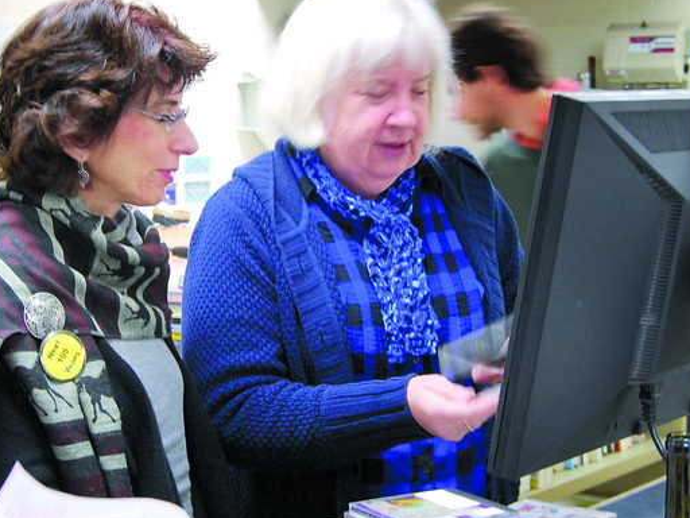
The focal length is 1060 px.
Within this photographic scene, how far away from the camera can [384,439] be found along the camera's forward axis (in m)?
1.30

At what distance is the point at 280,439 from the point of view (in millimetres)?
1338

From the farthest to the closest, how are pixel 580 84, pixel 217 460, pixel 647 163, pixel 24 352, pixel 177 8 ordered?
pixel 177 8
pixel 580 84
pixel 217 460
pixel 24 352
pixel 647 163

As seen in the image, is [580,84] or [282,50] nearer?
[282,50]

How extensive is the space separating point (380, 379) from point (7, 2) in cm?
268

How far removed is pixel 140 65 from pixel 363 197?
1.30ft

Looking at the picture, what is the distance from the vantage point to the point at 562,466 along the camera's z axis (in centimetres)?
273

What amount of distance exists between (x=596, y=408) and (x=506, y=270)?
658 millimetres

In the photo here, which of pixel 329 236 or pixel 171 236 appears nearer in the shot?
pixel 329 236

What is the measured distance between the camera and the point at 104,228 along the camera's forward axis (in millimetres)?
1299

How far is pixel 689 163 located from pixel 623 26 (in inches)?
112

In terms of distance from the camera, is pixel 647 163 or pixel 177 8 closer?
pixel 647 163

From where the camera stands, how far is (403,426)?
1.28 metres

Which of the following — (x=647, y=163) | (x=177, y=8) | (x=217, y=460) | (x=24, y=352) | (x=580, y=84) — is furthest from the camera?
(x=177, y=8)

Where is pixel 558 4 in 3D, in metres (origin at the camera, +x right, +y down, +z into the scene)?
(0.78, -0.93, 3.89)

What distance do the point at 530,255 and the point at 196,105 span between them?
11.2 ft

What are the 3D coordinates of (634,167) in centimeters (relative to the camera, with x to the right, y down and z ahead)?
(26, -8, 95)

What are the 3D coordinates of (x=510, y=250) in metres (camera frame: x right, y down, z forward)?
(0.26, -0.01, 1.65)

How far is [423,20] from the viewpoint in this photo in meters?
1.52

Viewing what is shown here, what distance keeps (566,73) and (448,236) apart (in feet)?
8.20

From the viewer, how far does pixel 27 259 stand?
1.18 m

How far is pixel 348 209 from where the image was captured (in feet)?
4.90

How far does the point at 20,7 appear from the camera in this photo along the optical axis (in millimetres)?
3661
